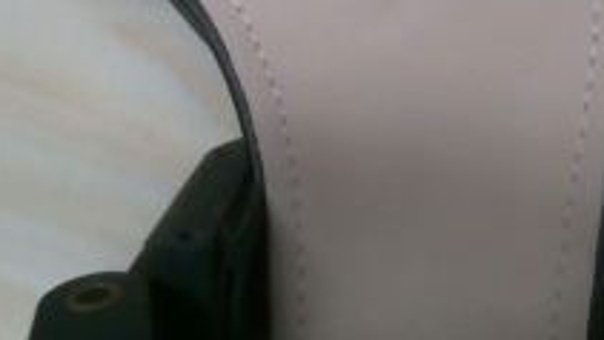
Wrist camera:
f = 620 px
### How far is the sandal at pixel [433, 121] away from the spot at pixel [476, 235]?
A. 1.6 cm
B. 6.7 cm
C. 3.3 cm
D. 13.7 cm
A

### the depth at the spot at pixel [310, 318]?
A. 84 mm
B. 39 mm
A

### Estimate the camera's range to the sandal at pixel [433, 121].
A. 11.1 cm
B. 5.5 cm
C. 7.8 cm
C

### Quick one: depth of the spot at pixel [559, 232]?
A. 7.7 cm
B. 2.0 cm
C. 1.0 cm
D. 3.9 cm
A

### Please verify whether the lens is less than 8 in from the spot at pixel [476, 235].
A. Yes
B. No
A

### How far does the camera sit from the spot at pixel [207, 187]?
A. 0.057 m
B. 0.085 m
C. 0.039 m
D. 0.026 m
B

